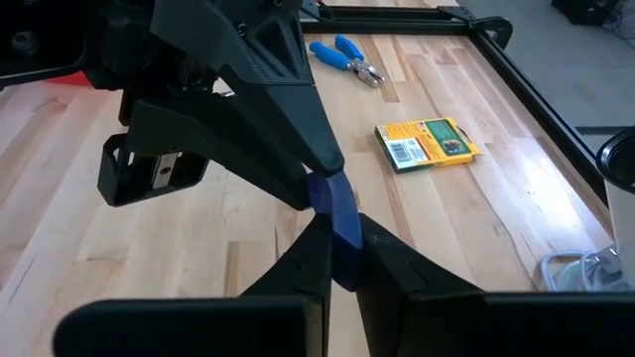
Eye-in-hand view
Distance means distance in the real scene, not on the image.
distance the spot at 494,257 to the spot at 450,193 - 3 in.
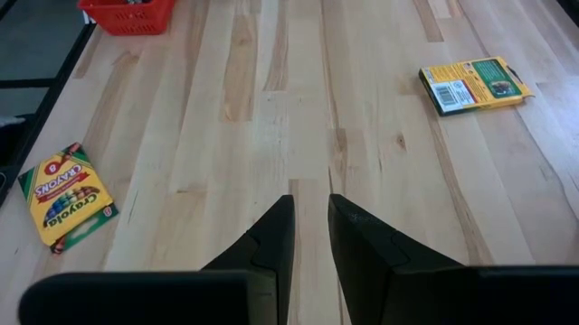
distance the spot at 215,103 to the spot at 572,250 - 16 in.
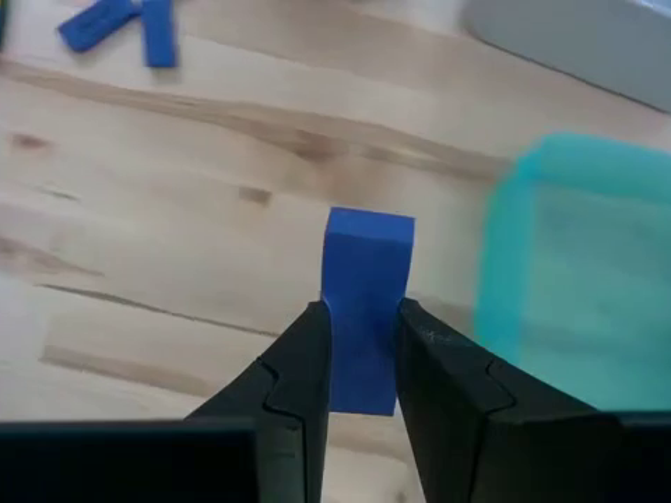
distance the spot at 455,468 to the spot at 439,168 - 10 in.
